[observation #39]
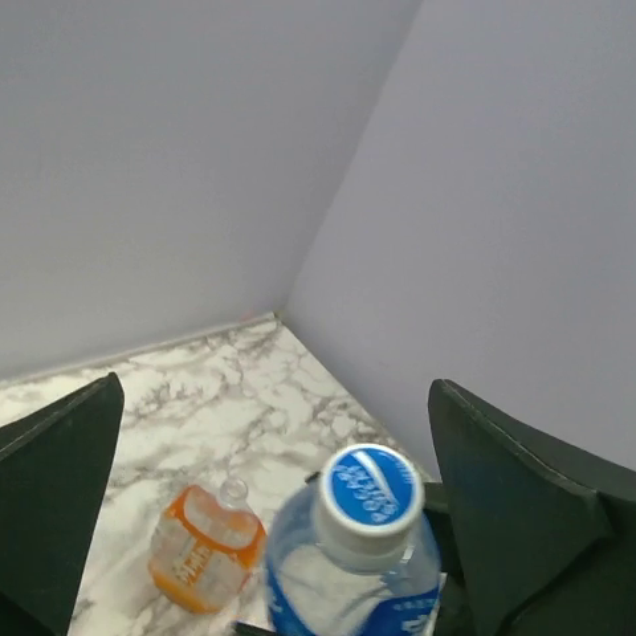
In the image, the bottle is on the left.
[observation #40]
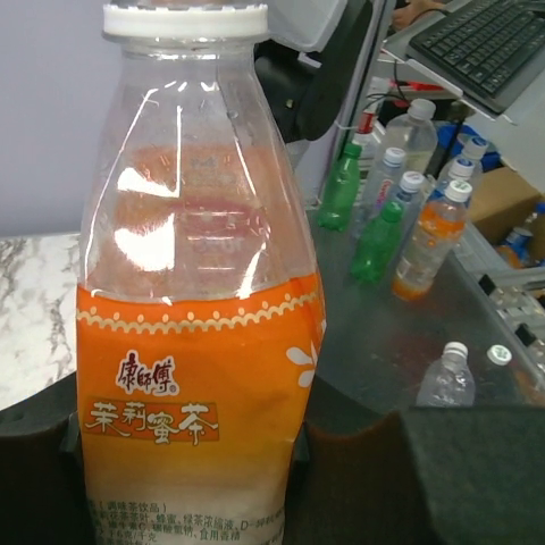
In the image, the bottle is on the right.
